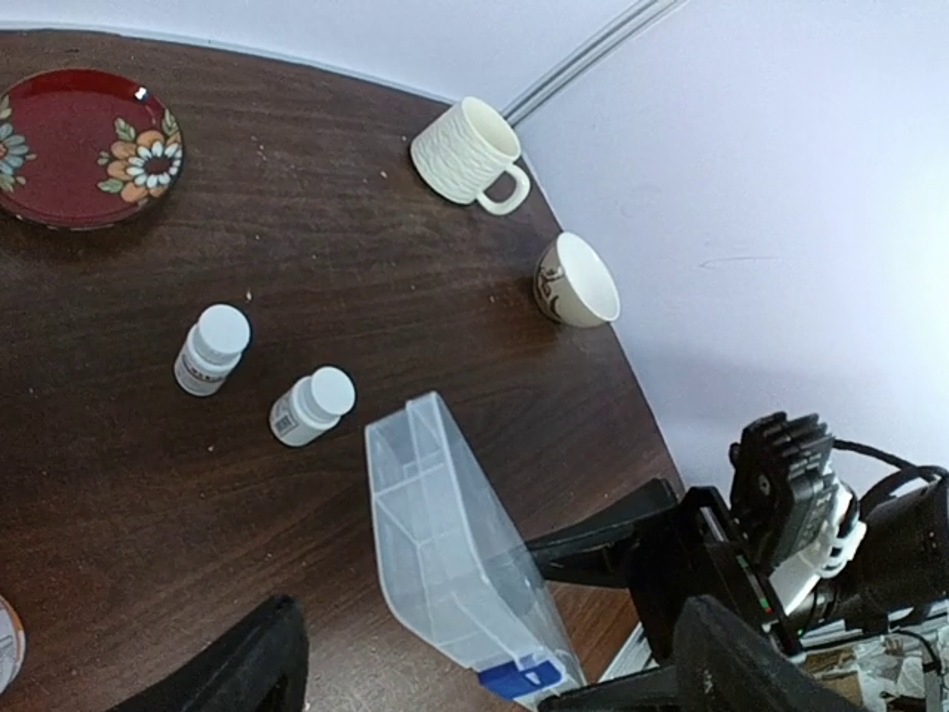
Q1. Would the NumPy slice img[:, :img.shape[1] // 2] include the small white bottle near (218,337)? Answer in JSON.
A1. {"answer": "yes"}

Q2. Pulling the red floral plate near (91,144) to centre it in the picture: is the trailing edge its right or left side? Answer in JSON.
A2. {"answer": "left"}

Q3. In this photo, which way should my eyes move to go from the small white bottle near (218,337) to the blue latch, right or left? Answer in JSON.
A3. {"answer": "right"}

